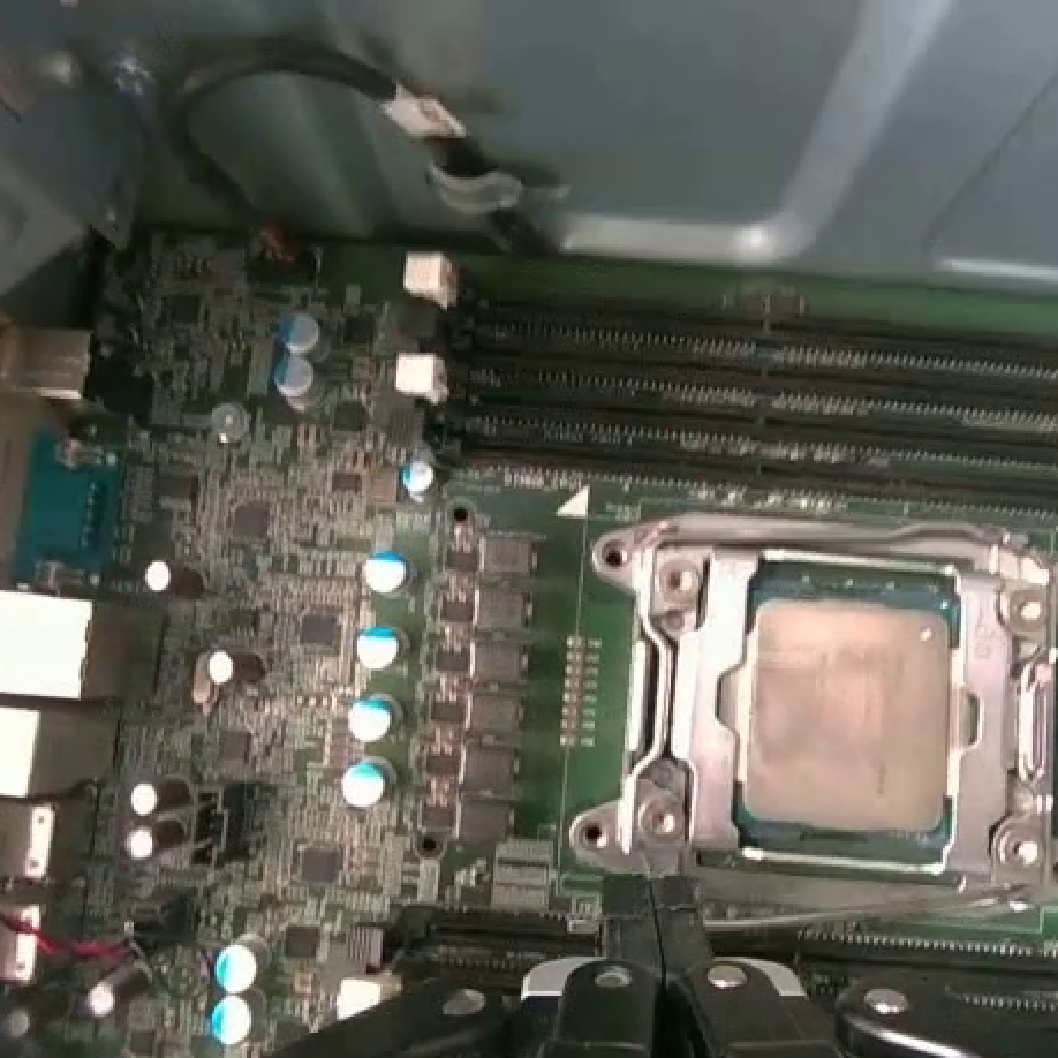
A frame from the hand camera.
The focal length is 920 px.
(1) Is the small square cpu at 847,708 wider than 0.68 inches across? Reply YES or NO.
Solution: YES
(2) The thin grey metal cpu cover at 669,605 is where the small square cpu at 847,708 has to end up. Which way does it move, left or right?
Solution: Left
